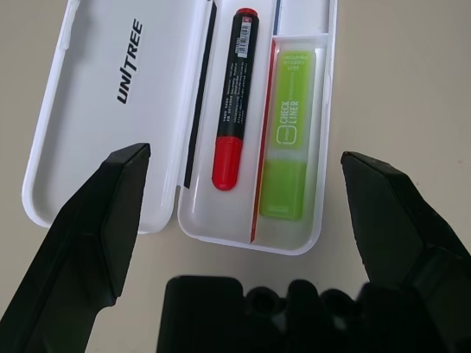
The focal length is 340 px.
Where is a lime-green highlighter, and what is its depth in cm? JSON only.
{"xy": [287, 140], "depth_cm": 20.4}
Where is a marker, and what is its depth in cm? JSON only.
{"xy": [245, 20], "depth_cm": 23.0}
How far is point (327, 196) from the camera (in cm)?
20.1
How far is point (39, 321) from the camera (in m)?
0.06
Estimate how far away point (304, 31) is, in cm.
23.0
